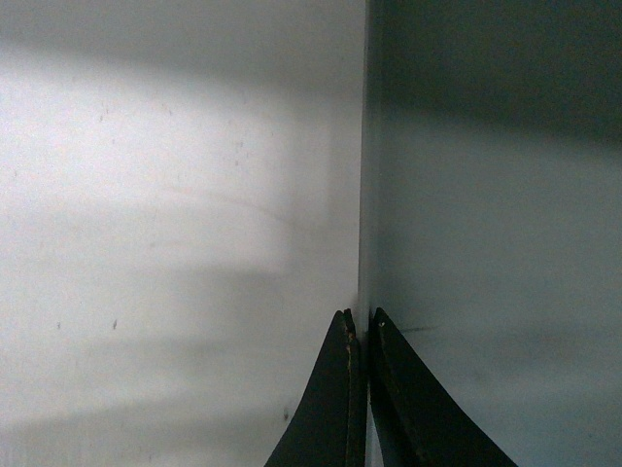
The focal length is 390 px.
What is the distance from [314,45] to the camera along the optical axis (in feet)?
0.359

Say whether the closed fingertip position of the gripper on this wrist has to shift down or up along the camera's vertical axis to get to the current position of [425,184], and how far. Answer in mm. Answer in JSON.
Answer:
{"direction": "up", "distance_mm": 38}

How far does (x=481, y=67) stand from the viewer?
0.115m

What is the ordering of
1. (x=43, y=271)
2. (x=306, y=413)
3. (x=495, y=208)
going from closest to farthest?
(x=306, y=413) → (x=43, y=271) → (x=495, y=208)

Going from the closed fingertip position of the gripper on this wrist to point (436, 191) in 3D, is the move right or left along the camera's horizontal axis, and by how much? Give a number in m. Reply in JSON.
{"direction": "right", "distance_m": 0.024}

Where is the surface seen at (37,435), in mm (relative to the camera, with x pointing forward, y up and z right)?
(88, -44, -63)

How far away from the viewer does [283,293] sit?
0.334 feet

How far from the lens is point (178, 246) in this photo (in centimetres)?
9.8

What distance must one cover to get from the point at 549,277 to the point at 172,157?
11.0cm

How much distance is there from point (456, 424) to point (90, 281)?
0.275ft

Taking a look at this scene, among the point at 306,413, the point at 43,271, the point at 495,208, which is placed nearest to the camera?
the point at 306,413

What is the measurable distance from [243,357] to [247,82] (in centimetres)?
7.3

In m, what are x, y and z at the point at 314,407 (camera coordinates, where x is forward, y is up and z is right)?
(0.067, -0.028, -0.001)

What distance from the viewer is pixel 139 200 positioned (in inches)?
3.81

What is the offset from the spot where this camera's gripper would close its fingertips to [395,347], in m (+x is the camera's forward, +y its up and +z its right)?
(-0.019, 0.001, 0.007)

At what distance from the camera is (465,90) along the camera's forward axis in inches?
4.46

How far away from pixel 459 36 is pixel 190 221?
9.2cm

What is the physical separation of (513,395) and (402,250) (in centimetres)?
5.1

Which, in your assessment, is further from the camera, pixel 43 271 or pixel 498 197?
pixel 498 197

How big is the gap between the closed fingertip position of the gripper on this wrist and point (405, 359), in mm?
23

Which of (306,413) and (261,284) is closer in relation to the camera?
(306,413)

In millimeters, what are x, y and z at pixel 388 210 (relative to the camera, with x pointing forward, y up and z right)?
(107, 8, 19)

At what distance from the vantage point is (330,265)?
0.104 metres

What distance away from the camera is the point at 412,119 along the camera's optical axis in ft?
0.360

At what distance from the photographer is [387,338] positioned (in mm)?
84

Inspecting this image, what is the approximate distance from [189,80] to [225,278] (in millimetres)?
52

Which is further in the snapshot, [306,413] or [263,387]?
[263,387]
